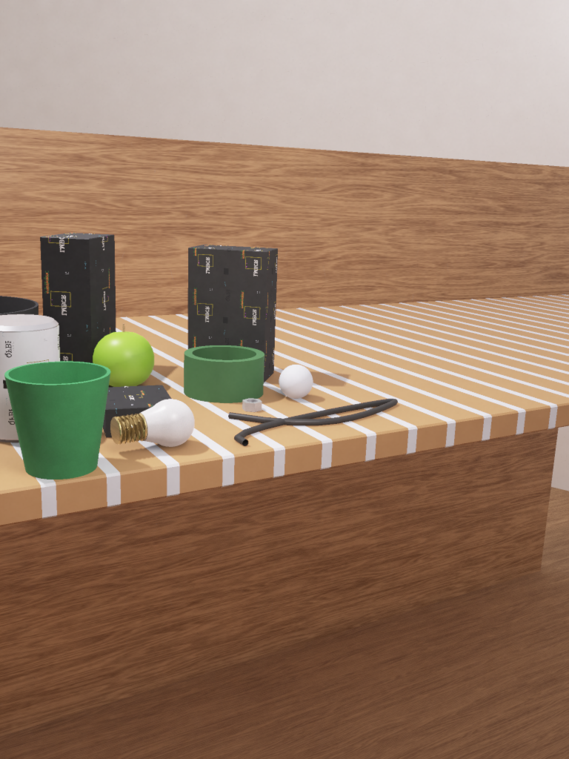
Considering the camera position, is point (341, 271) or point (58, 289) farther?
point (341, 271)

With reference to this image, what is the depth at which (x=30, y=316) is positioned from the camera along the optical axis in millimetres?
747

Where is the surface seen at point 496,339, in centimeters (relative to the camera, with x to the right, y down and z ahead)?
(36.7, -6.9, 133.2)

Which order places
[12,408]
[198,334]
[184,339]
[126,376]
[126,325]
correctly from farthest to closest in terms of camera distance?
[126,325]
[184,339]
[198,334]
[126,376]
[12,408]

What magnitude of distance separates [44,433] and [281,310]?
994 millimetres

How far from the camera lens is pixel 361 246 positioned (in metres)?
1.66

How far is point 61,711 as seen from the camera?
5.050 feet

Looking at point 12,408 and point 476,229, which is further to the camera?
point 476,229

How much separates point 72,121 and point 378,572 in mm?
3064

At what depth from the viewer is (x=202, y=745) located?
4.856 feet

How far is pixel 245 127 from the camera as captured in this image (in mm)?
3379

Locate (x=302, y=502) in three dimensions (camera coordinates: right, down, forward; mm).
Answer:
(41, 275, 1730)

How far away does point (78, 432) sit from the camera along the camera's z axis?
24.55 inches

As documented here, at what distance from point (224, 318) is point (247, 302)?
3.7cm

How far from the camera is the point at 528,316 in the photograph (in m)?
1.61

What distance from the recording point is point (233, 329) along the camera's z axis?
3.151 feet

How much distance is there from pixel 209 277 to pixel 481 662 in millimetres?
1260
